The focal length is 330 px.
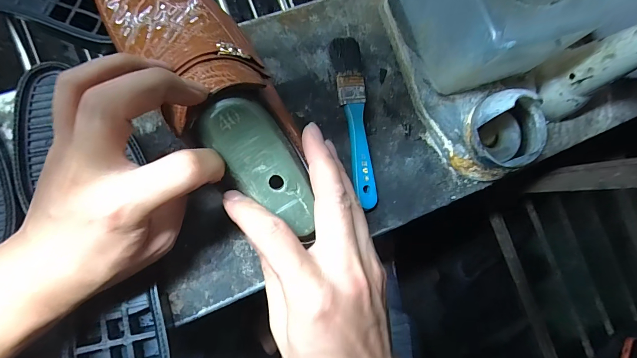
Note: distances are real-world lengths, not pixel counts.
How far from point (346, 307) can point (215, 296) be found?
140mm

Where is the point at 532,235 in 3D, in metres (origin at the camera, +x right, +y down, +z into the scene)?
(0.409, 0.109, 0.626)

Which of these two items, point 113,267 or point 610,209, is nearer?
point 113,267

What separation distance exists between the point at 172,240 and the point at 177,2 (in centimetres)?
17.8

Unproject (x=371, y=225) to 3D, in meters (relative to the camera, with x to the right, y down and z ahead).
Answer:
(0.050, 0.044, 0.307)

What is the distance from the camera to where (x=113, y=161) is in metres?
0.18

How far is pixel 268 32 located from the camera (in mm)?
311

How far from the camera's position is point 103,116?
0.525 feet

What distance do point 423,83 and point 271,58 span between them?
0.473ft

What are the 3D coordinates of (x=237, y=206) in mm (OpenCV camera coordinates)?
(-52, 18, 210)

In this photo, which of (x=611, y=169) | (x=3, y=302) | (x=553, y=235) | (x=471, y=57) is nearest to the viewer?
(x=3, y=302)

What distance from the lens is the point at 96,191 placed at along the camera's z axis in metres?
0.17

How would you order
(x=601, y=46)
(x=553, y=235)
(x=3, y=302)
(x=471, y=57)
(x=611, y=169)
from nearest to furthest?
(x=3, y=302) < (x=471, y=57) < (x=601, y=46) < (x=611, y=169) < (x=553, y=235)

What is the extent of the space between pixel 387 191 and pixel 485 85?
0.13m

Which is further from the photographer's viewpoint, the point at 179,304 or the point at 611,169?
the point at 611,169

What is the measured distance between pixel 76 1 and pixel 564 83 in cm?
45.6

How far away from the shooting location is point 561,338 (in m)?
0.62

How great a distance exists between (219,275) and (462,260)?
0.71 m

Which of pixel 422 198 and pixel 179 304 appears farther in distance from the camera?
pixel 422 198

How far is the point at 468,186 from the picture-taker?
0.32 meters

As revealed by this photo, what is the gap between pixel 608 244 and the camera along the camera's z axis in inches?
25.25

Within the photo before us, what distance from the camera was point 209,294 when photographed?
11.01 inches

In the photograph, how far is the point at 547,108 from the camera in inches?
12.72
